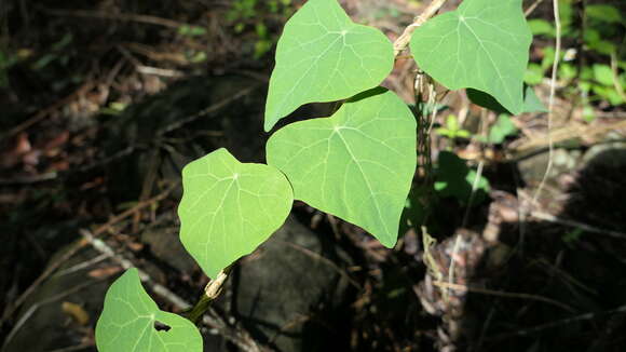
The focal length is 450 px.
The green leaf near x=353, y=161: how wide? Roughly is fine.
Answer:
Roughly 7 centimetres
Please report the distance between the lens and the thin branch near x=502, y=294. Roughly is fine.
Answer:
Roughly 40 centimetres
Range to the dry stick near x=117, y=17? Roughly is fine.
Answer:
Roughly 88 centimetres
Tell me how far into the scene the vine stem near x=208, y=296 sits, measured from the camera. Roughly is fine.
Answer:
Roughly 25 centimetres
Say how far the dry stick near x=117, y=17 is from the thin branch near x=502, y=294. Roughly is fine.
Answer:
Roughly 84 centimetres
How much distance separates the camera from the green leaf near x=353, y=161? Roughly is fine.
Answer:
Roughly 23 centimetres
